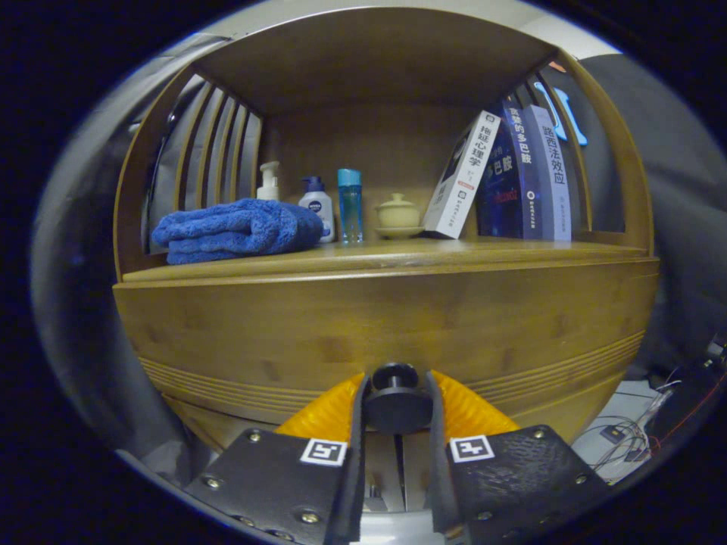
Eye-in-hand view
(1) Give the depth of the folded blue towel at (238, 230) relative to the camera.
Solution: about 7.9 inches
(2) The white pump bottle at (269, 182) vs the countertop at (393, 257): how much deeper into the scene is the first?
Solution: about 11.1 inches
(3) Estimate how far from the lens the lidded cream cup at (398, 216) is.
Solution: about 15.1 inches
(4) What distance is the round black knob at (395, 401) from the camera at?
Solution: about 4.2 inches
